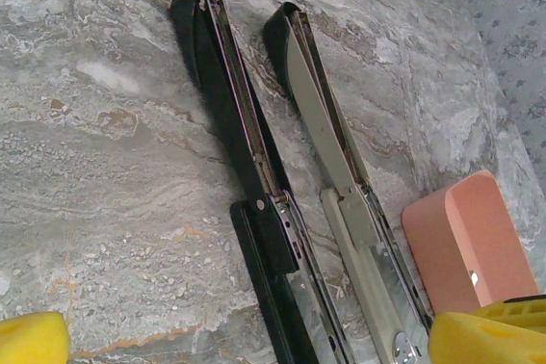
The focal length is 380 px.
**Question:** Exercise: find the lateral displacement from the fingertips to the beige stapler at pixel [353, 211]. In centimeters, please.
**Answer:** Right 7.6 cm

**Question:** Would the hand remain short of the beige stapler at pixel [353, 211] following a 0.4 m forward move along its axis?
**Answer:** No

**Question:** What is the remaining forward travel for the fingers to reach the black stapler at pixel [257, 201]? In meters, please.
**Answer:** 0.121 m

